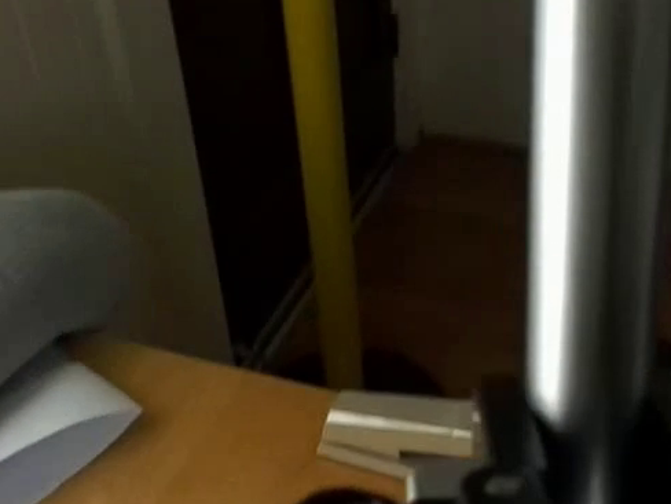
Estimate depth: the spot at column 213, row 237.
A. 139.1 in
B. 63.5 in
B
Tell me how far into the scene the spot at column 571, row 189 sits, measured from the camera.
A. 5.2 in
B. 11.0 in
A
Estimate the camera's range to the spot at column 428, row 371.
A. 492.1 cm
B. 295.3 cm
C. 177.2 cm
C
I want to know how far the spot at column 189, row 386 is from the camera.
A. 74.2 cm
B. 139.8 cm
A
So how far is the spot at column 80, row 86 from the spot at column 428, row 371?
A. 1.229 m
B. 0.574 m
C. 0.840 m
C
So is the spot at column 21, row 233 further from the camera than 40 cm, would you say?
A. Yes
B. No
A
